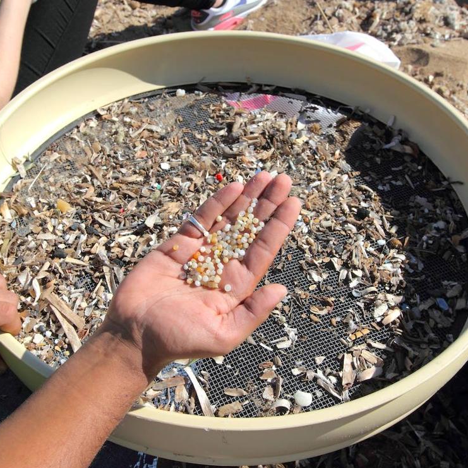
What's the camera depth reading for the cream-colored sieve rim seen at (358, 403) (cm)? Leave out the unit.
63.1
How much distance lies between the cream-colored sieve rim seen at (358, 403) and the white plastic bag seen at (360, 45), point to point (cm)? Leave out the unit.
66.6
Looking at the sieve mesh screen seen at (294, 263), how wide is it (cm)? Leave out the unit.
48.0
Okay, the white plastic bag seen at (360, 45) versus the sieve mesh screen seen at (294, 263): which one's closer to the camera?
sieve mesh screen
